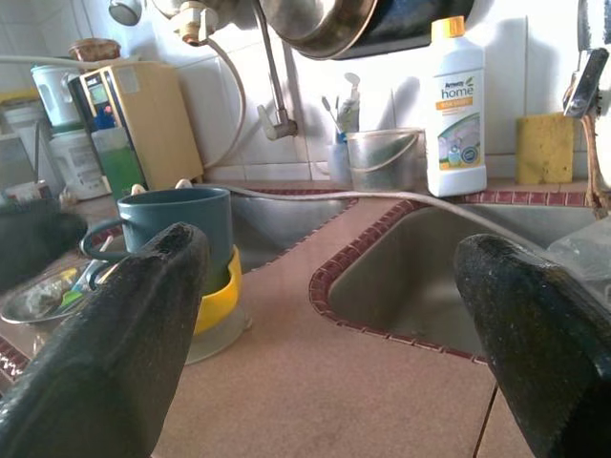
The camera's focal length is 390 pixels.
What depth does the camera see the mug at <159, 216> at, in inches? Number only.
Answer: 10
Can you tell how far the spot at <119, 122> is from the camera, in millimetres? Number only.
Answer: 789
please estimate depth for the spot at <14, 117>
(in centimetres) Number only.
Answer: 98
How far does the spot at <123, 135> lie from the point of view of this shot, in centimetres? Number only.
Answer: 73
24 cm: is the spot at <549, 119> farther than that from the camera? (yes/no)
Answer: yes
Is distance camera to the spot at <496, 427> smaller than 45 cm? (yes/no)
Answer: yes
